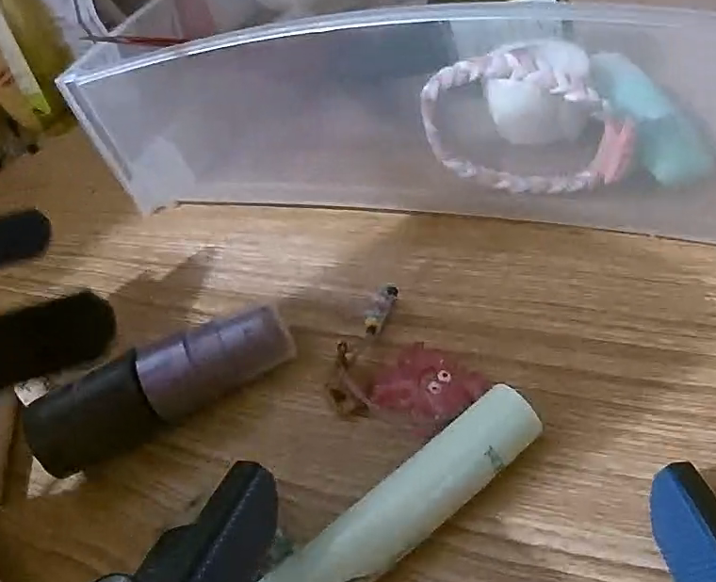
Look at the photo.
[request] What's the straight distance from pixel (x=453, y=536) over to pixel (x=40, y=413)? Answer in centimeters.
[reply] approx. 12.2 centimeters
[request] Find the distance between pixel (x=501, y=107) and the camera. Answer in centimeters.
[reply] approx. 14.3 centimeters
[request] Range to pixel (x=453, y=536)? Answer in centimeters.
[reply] approx. 12.0 centimeters
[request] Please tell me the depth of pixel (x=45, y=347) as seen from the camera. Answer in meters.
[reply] approx. 0.125 meters
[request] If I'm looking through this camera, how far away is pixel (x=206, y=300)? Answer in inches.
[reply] approx. 8.0 inches
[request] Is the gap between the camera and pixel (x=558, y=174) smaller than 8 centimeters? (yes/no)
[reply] no
